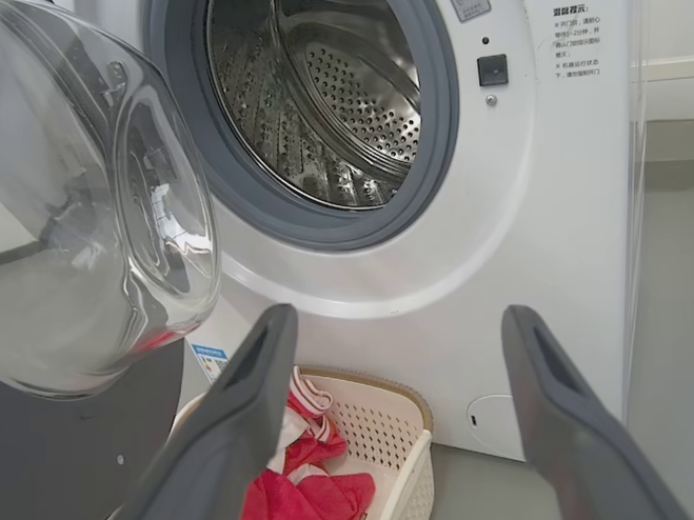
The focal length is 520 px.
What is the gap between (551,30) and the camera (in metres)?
0.32

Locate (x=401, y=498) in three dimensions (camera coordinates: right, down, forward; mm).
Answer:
(46, 199, 437)

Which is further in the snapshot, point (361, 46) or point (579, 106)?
point (361, 46)

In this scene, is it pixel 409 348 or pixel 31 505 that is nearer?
pixel 31 505

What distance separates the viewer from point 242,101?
1.974 feet

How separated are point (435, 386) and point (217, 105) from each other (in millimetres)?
377

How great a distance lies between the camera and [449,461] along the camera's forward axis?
609 mm

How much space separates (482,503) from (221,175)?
442 mm

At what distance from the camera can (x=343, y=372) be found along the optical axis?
0.60 m

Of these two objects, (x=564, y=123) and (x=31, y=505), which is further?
(x=564, y=123)

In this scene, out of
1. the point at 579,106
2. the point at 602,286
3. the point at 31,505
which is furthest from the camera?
the point at 602,286

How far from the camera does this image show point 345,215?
538 millimetres

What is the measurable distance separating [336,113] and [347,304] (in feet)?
1.09

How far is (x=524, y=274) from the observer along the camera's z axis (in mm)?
424

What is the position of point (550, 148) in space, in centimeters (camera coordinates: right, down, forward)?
(14.6, -8.0, 36.1)

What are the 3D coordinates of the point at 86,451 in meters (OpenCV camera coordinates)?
(-0.154, 0.114, 0.319)

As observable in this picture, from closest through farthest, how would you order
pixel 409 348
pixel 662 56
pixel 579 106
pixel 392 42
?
pixel 579 106, pixel 409 348, pixel 392 42, pixel 662 56

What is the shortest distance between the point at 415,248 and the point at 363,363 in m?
0.17

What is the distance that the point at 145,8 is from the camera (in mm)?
474

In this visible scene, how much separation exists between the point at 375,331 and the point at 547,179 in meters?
0.25

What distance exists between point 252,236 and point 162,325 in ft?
0.79

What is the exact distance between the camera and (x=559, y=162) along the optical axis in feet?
1.19

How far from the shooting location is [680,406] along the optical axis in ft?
1.90
